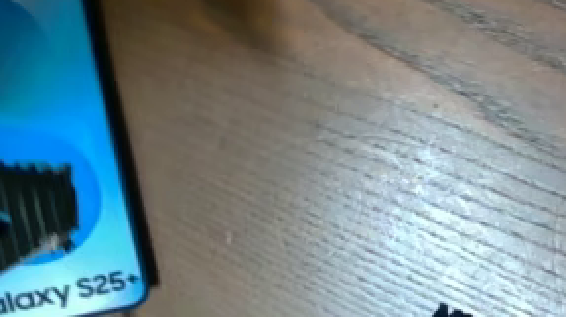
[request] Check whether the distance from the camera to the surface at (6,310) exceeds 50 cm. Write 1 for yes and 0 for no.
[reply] 0
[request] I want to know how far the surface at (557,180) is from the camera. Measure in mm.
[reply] 162 mm.
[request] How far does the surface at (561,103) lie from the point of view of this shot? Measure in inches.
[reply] 6.1 in.
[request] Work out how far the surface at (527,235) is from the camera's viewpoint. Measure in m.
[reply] 0.171 m.
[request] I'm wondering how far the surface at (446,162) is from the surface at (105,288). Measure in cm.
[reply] 14.9 cm.
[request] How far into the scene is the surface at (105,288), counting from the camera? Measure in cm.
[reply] 25.7 cm.
